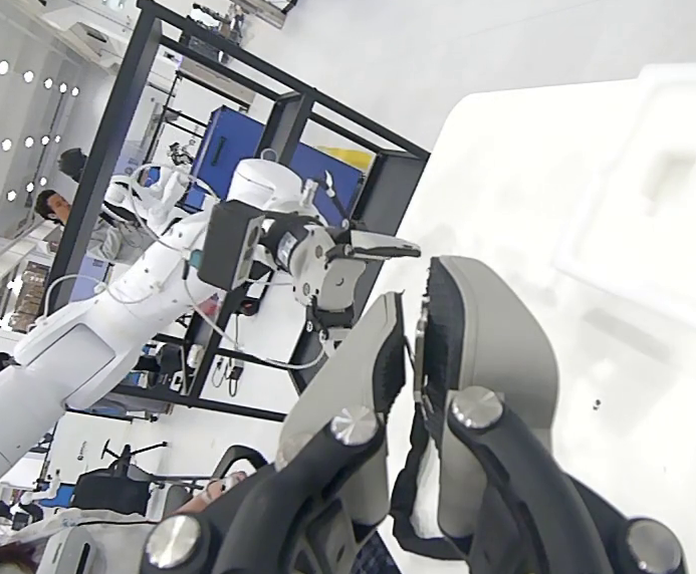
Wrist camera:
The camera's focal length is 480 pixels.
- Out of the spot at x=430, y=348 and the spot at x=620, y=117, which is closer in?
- the spot at x=430, y=348
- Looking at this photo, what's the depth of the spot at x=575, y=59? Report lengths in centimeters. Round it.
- 132cm
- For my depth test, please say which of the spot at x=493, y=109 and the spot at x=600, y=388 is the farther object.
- the spot at x=493, y=109
